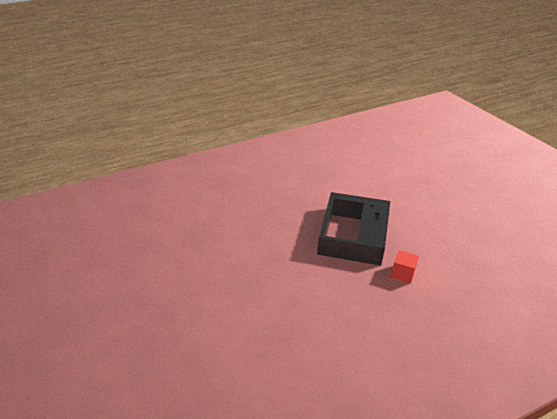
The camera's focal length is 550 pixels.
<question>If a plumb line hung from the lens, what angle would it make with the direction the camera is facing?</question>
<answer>54°</answer>
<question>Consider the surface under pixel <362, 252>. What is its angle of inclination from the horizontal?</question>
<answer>90°</answer>
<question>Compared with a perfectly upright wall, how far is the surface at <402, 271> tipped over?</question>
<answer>0°</answer>
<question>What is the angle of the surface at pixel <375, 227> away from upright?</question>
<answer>90°</answer>
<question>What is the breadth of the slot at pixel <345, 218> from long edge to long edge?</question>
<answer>2 inches</answer>
